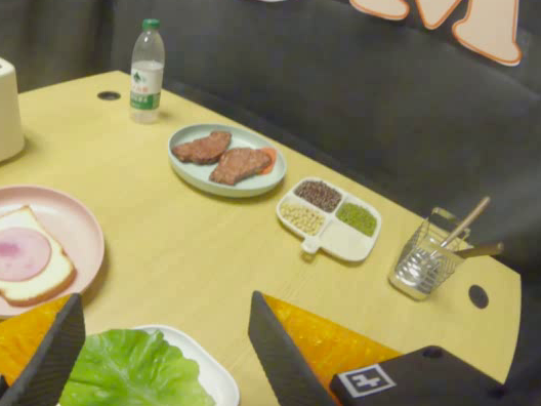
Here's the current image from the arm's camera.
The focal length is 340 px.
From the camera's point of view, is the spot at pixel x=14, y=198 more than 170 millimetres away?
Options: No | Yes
Yes
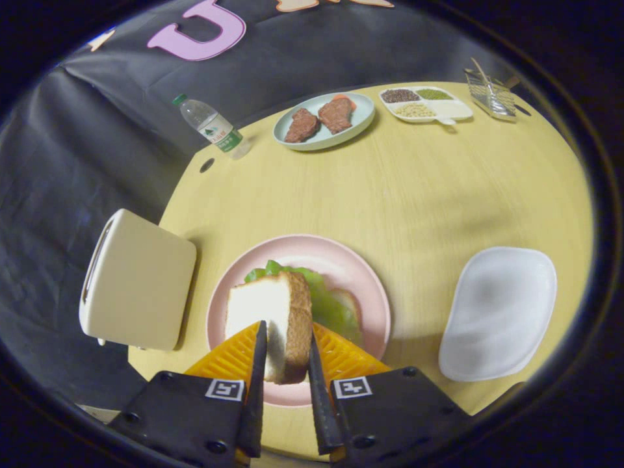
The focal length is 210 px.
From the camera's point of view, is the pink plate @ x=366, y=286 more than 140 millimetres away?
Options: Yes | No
Yes
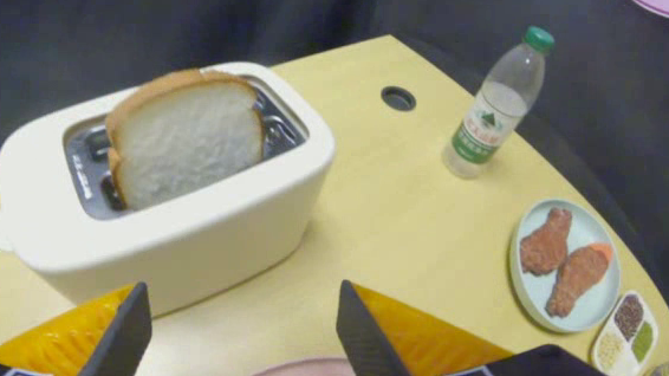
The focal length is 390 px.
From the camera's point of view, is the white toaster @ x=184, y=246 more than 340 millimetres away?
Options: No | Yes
No
